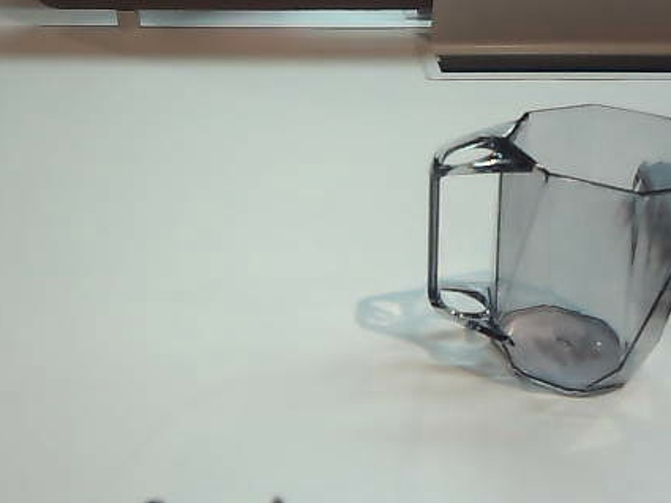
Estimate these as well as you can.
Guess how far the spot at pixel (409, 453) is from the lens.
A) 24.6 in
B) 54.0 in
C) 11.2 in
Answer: C) 11.2 in
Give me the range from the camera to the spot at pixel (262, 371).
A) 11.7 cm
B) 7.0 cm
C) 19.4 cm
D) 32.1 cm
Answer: D) 32.1 cm
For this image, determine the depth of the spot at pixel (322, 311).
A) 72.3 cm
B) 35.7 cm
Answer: B) 35.7 cm
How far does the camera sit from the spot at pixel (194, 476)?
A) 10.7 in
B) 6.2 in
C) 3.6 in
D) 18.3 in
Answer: A) 10.7 in
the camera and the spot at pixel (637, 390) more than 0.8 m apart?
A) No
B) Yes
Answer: A) No
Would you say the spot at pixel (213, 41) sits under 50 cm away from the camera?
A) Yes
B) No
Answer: B) No
